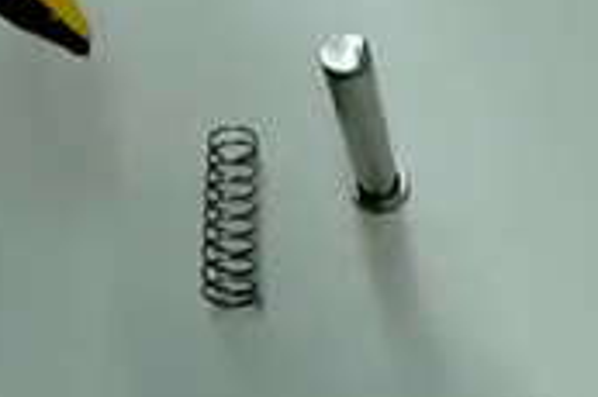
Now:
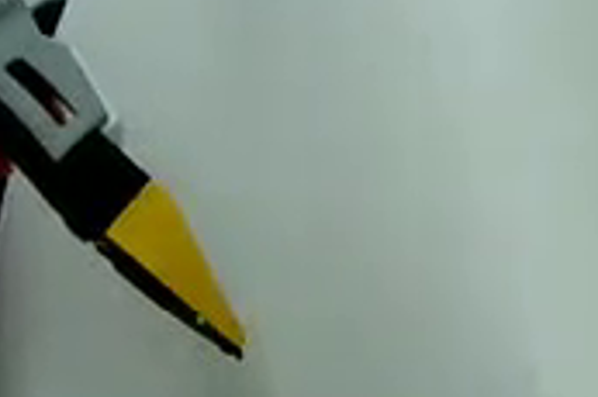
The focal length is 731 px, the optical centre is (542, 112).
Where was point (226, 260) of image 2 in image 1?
[92, 27]
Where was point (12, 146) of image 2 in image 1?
out of view
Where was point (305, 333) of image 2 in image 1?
[160, 61]
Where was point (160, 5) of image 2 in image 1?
out of view
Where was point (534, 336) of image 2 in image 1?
[364, 25]
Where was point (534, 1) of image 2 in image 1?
out of view
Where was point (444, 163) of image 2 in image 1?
out of view
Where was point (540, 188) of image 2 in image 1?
out of view
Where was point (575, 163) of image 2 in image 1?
out of view
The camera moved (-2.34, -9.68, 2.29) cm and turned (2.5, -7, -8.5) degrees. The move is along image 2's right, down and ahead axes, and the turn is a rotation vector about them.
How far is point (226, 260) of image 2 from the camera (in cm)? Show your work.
Same point in image 1: (92, 27)
Lens distortion: too large to triangulate
Estimated depth ≈ 23.7 cm
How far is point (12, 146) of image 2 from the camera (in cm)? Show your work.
Same point in image 1: out of view, so can't triangulate
Estimated depth ≈ 16.6 cm
